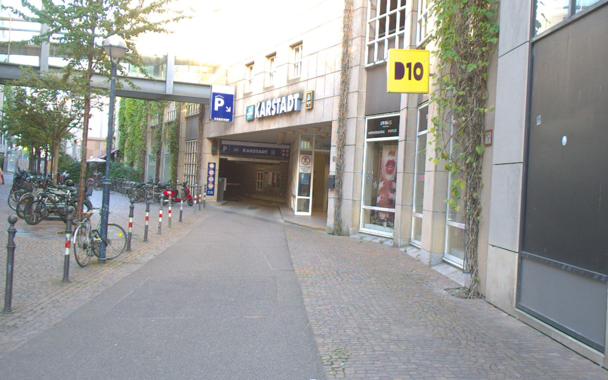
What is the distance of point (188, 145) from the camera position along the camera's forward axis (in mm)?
36587

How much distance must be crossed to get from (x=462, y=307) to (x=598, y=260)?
2420 millimetres

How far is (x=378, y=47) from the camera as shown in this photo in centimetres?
1696

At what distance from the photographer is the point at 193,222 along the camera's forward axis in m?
21.0

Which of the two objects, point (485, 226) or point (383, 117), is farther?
point (383, 117)

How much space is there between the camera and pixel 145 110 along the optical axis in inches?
1819

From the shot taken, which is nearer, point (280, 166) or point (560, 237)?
point (560, 237)

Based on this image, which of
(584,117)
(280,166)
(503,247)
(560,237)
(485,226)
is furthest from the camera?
(280,166)

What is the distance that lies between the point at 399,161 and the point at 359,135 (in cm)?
226

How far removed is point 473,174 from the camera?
8869 mm

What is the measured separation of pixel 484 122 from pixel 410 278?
9.05ft

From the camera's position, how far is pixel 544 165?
6700mm

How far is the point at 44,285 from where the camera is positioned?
29.1 ft

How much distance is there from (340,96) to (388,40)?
2349 millimetres

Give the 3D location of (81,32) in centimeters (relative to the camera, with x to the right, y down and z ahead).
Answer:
(-538, -363, 1508)

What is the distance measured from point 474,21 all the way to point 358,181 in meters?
9.13

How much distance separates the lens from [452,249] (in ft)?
38.5

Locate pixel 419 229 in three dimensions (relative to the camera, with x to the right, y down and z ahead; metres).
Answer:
(2.75, 0.90, 14.75)

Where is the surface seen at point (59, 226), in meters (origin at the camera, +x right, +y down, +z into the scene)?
(-6.68, 0.96, 17.22)

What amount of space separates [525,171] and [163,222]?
14.9 meters

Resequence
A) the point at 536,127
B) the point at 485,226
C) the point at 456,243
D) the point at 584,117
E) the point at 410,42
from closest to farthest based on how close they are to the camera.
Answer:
the point at 584,117
the point at 536,127
the point at 485,226
the point at 456,243
the point at 410,42

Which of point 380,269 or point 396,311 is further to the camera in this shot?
point 380,269

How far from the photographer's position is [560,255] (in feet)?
20.5
